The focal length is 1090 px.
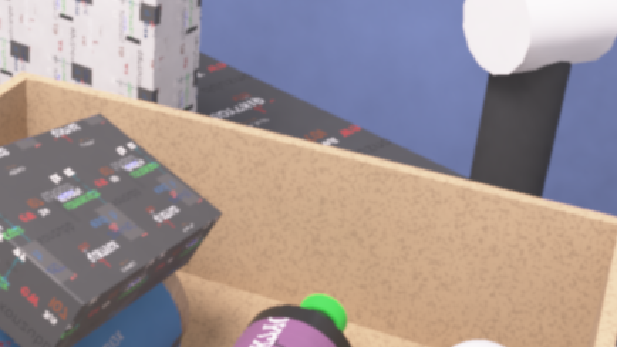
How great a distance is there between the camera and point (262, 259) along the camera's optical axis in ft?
2.347

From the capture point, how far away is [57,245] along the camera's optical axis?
486 millimetres

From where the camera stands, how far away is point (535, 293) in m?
0.659

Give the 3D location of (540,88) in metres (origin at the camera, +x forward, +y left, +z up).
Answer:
(0.722, -0.150, 0.055)

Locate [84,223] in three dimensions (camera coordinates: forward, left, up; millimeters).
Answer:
(515, 107, -24)

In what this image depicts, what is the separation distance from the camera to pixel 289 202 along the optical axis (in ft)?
2.261

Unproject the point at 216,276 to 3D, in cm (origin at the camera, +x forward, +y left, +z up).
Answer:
(73.4, 6.2, -6.9)

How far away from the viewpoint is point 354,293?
703 millimetres

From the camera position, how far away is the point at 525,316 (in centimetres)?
66.8

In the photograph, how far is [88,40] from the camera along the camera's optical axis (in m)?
0.756

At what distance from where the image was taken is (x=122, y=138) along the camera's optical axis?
0.614 metres

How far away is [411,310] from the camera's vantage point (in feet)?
2.276
